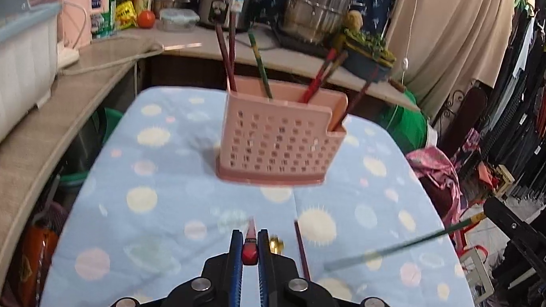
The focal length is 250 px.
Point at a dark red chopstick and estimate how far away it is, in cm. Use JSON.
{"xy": [301, 250], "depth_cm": 31.6}
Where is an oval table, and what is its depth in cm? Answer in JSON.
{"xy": [153, 192], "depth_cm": 33.5}
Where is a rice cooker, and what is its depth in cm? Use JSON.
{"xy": [227, 6], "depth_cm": 81.2}
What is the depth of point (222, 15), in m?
0.832
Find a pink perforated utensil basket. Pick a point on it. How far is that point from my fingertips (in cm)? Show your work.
Where the fingertips would meet: at (249, 236), depth ≈ 13.1 cm
Pink perforated utensil basket: at (281, 148), depth ≈ 34.6 cm
Ahead = object depth - fingertip depth = 34.6 - 13.1 = 21.5 cm
Right of the fingertips ≈ 4.5 cm
Down from the fingertips ≈ -6.8 cm
Distance = √(ahead² + right² + down²) = √(21.5² + 4.5² + (-6.8)²) = 23.0 cm
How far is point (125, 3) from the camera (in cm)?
75.5
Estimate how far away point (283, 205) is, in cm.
36.7
